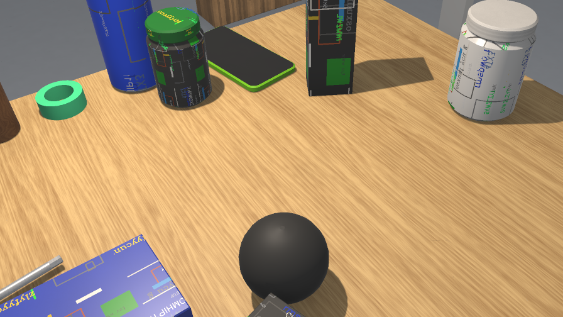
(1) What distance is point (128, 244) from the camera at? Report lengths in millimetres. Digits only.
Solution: 350
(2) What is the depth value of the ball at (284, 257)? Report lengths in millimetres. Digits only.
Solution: 357
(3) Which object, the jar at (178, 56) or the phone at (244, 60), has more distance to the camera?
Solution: phone
